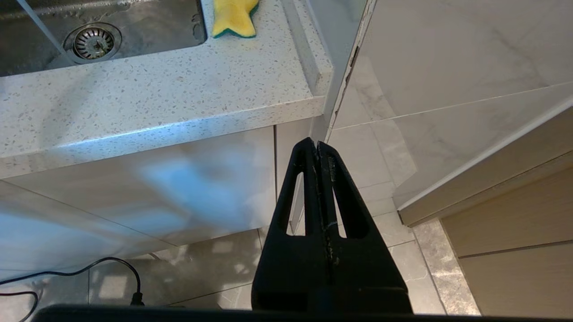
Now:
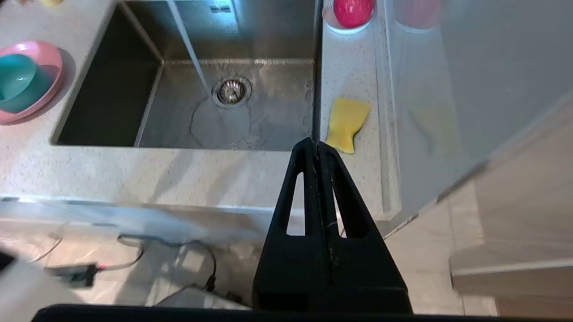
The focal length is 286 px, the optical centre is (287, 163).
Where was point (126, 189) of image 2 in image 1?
out of view
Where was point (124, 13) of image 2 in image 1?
out of view
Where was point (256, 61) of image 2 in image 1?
[120, 2]
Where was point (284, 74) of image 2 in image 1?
[161, 11]
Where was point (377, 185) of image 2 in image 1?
[295, 66]
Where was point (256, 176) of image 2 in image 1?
[117, 93]
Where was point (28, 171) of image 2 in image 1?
out of view
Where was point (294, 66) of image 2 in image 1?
[172, 1]
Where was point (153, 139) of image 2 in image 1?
out of view
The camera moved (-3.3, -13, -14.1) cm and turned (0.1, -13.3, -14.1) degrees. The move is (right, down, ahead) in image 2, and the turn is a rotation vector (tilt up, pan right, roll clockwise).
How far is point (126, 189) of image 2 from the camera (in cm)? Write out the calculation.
Match in image 1: out of view, so can't triangulate
Depth by eye ≈ 48.4 cm
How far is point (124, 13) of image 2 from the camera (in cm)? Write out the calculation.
Match in image 1: out of view, so can't triangulate
Depth by eye ≈ 68.9 cm
